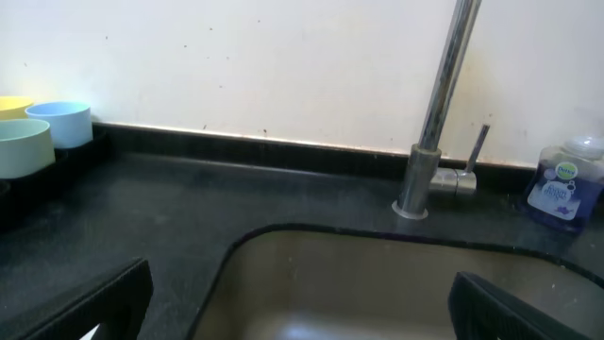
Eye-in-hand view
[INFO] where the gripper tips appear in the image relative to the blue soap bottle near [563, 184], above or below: Below
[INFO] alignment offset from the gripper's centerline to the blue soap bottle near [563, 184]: Right 32.3 centimeters, down 12.0 centimeters
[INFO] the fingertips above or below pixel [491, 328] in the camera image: Above
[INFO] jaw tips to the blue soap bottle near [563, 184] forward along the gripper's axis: 26.2 centimeters
